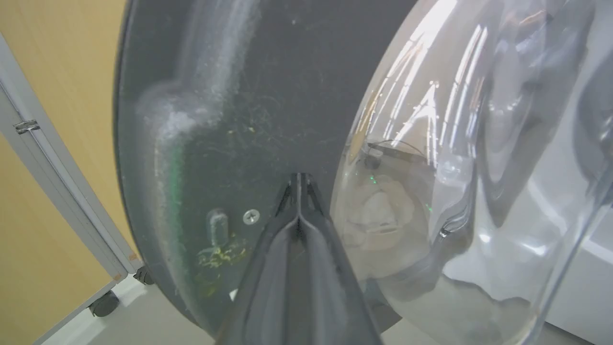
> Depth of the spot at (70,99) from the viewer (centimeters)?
48.0 cm.
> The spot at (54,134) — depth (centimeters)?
47.2 cm.
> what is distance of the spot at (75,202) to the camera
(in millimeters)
530 mm.
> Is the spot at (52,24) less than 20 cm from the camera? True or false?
False.
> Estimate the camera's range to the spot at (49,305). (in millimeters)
522 mm.
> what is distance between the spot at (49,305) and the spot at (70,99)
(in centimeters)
49.8 cm.
